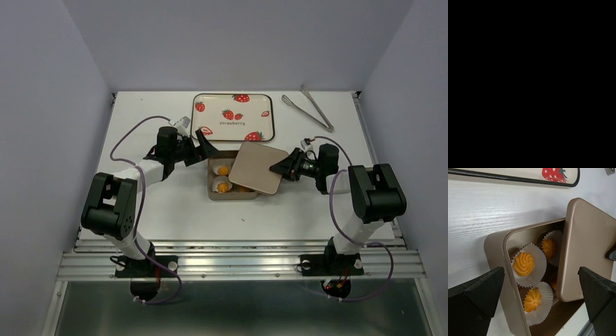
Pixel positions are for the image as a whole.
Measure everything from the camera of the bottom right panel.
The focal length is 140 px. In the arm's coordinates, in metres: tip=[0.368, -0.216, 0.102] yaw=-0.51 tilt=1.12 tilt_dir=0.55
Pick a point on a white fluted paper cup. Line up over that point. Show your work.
White fluted paper cup: pixel (539, 270)
Spot straight below the gripper: (501, 265)
Error right in the image ≈ 0.066 m
Error up in the image ≈ -0.012 m
Image right, in the arm's axes = (cos(yaw), sin(yaw)) = (cos(-0.51), sin(-0.51)) = (0.873, -0.488)
Image up, in the arm's axes = (-sin(yaw), cos(yaw)) = (0.488, 0.873)
Move = error right · image right + error up · image up = 0.066 · (0.873, -0.488) + (-0.012) · (0.488, 0.873) = (0.052, -0.043) m
New position = tip + move = (0.368, -0.216) + (0.052, -0.043) = (0.420, -0.259) m
Length of the move = √(0.052² + (-0.043)²) = 0.067 m
Lined up already (within 0.02 m)? 0.067 ≥ 0.02, so no
